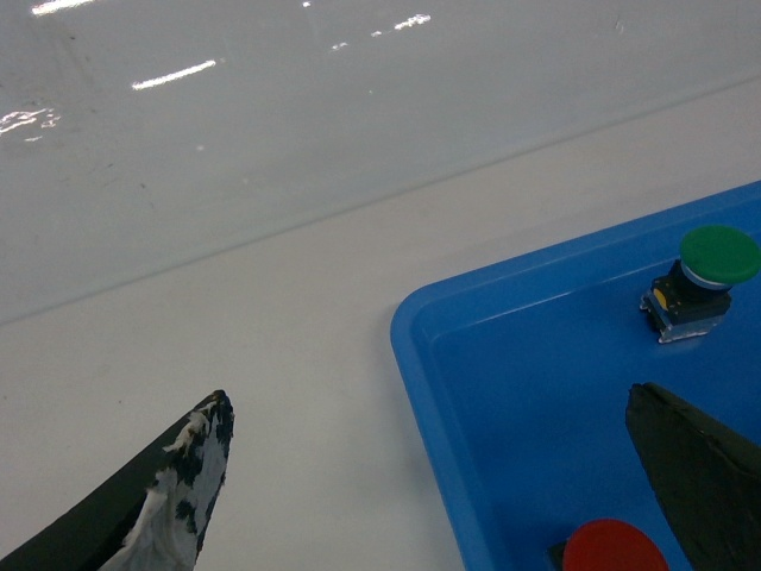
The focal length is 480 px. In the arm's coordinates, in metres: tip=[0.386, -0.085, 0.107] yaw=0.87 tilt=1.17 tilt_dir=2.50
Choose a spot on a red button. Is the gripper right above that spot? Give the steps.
Red button: pixel (612, 548)
Where the gripper would land: (459, 541)
Offset right in the picture ≈ 0.059 m
Offset up in the picture ≈ -0.011 m
Picture right, in the arm's axes = (cos(yaw), sin(yaw)) = (cos(0.87), sin(0.87)) = (0.645, 0.764)
Picture up, in the arm's axes = (-sin(yaw), cos(yaw)) = (-0.764, 0.645)
Move = offset right · picture right + offset up · picture up = 0.059 · (0.645, 0.764) + (-0.011) · (-0.764, 0.645) = (0.046, 0.038) m
Goal = tip + move = (0.386, -0.085) + (0.046, 0.038) = (0.432, -0.047) m
Distance to move = √(0.046² + 0.038²) = 0.060 m
Lined up (within 0.02 m)? 0.060 ≥ 0.02, so no
